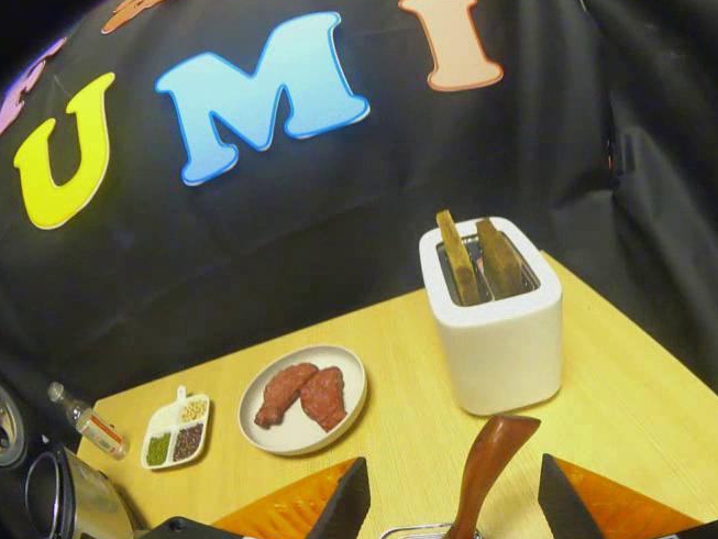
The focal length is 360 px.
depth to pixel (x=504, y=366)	298 millimetres
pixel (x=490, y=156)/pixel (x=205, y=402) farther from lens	Pixel (x=490, y=156)
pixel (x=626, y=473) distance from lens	204 millimetres
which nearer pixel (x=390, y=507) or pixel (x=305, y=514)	Pixel (x=305, y=514)
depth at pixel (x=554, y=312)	272 millimetres
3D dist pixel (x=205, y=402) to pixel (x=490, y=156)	804 millimetres
